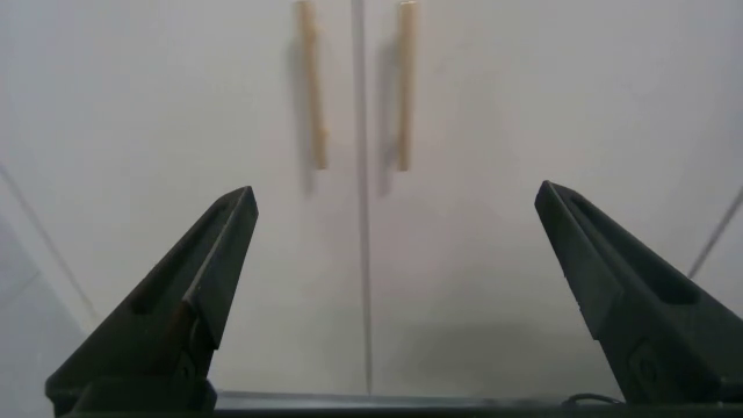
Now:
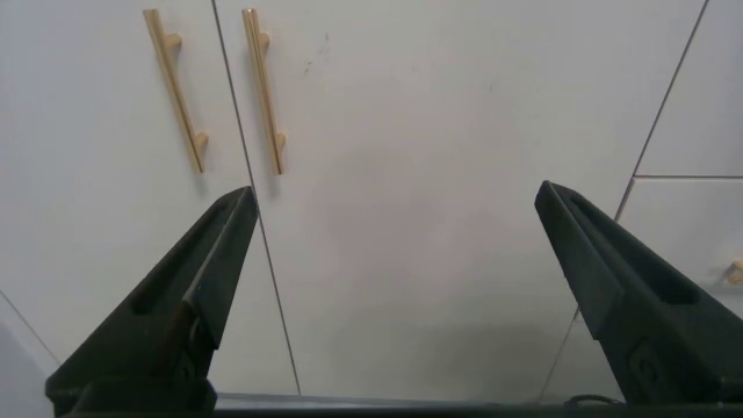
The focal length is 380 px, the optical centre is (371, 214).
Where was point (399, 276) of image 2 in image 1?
[501, 274]
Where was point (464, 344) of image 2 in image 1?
[549, 341]
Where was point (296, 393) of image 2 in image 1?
[367, 392]
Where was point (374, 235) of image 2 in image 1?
[486, 232]
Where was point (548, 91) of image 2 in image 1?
[692, 90]
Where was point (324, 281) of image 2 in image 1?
[423, 279]
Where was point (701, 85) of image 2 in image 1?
out of view
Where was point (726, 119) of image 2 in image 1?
out of view
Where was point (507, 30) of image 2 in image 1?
[667, 30]
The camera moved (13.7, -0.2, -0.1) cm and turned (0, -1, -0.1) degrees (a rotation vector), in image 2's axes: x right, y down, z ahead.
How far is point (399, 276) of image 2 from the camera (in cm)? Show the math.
Match in image 1: (501, 274)
Lens distortion: small
Corrected for the turn = (501, 274) rotated by (0, 1, 0.1) degrees = (508, 275)
Parallax in x = 508 − 399 = 109 px
Pixels from centre = 508 − 371 = 137 px
Depth = (focal length × move right − pixels from centre × move ahead) / parallax = (380 × 13.7 − 137 × (-0.1)) / 109 = (5206 − (-13.7)) / 109 = 5219.7 / 109 = 47.9 cm
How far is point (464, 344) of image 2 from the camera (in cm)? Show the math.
Match in image 1: (549, 341)
Lens distortion: small
Corrected for the turn = (549, 341) rotated by (0, 1, 0.1) degrees = (557, 342)
Parallax in x = 557 − 464 = 93 px
Pixels from centre = 557 − 371 = 186 px
Depth = (focal length × move right − pixels from centre × move ahead) / parallax = (380 × 13.7 − 186 × (-0.1)) / 93 = (5206 − (-18.6)) / 93 = 5224.6 / 93 = 56.2 cm
